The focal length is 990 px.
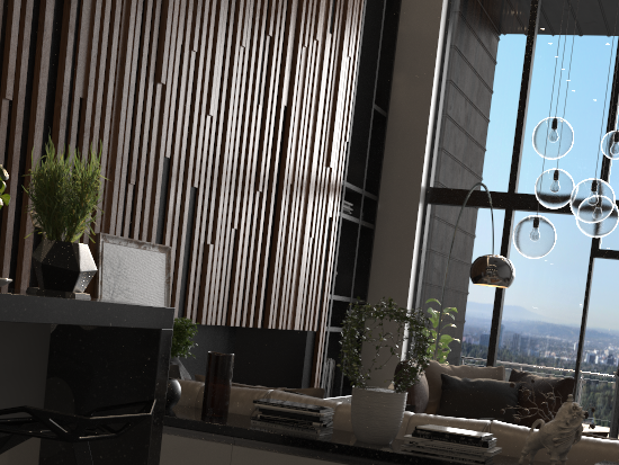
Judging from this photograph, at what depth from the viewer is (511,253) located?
961cm

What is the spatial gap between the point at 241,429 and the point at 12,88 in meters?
1.95

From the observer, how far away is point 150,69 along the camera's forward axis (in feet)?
18.6

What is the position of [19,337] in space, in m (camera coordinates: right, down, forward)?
(-0.65, 0.24, 2.26)

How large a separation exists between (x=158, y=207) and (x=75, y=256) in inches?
144

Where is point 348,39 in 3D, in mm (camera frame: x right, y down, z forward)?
(326, -1542, 8353)

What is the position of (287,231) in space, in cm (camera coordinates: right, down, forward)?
(-16, 0, 754)

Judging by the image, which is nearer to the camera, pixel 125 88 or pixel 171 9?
pixel 125 88

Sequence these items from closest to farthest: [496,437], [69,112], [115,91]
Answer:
[496,437] < [69,112] < [115,91]

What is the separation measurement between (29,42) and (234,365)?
3.70 meters

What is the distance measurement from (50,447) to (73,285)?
0.44 meters

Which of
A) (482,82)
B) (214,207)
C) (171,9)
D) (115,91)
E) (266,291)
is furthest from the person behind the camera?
(482,82)

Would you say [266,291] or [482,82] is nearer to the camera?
[266,291]

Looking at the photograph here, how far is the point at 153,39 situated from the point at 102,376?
3.69m

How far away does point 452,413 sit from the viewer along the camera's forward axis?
25.0 ft

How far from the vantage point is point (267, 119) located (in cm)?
705

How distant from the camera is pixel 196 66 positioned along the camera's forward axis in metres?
6.16

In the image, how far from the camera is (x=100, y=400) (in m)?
2.29

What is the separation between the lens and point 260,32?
6889 mm

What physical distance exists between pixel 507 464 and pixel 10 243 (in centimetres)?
251

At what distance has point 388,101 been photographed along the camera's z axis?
32.6 feet

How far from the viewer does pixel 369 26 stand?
9633 mm

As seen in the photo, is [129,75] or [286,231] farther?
[286,231]
